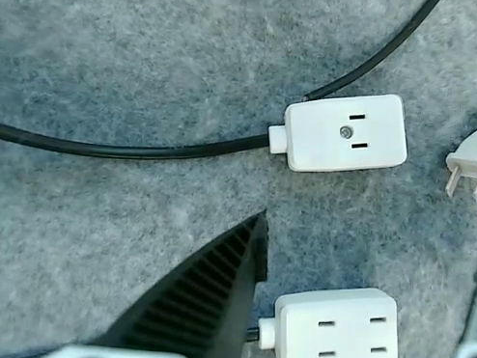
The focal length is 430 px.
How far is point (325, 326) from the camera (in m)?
0.174
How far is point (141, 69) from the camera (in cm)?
22.2
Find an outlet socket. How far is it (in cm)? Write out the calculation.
Position in the image: (336, 330)
Endpoints: (259, 336), (397, 328)
Apparent size = sqrt((397 - 259)**2 + (336 - 328)**2) = 138 px
Actual size ~ 5.7 cm
Depth = focal length * actual size / apparent size = 430 * 5.7 / 138 = 17.8 cm
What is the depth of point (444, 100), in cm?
22.4
